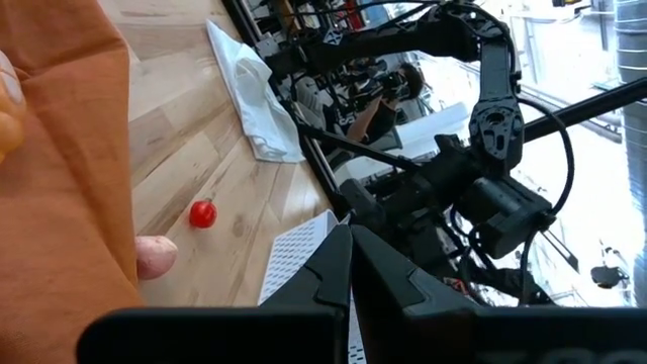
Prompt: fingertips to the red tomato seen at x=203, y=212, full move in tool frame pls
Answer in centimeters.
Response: Shift 12.4 centimeters to the left, 7.2 centimeters down and 17.8 centimeters forward.

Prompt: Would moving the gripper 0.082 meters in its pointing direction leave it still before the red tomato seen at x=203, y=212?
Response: yes

